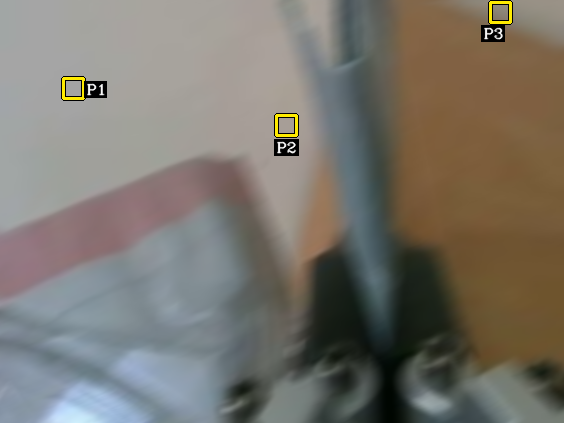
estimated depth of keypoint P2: 434 millimeters
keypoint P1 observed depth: 425 millimeters
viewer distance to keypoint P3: 378 millimeters
